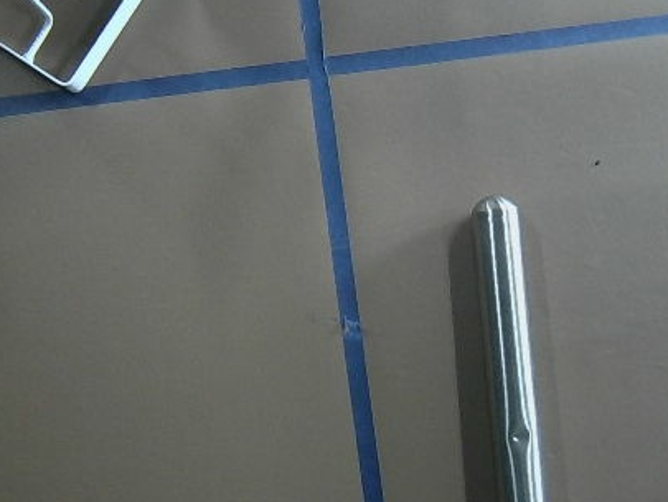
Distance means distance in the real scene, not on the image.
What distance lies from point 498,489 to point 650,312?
119 mm

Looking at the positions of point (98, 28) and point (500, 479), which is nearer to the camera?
point (500, 479)

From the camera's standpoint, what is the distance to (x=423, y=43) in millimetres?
398

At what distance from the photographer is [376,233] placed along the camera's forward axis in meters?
0.392

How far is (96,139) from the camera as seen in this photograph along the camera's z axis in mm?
399

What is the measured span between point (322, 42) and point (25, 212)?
17.3 cm

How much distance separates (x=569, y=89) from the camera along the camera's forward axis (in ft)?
1.292

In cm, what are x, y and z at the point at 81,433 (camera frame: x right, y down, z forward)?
(-12.7, 9.2, 38.9)

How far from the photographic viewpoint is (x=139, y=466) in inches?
15.22

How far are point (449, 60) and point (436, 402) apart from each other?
0.575ft

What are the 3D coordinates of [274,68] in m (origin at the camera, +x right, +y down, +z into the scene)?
(-0.030, -0.093, 0.399)

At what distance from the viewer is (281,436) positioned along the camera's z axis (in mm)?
386

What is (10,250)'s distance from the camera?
397mm

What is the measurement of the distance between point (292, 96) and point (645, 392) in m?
0.235

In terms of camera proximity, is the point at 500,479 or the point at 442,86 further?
the point at 442,86

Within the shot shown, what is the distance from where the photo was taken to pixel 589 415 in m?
0.382

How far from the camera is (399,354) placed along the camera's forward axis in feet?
1.271

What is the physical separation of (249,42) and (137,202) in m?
0.100

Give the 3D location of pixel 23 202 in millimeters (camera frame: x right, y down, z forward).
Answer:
(-156, -24, 398)

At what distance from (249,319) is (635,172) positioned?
212mm

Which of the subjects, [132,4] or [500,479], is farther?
[132,4]
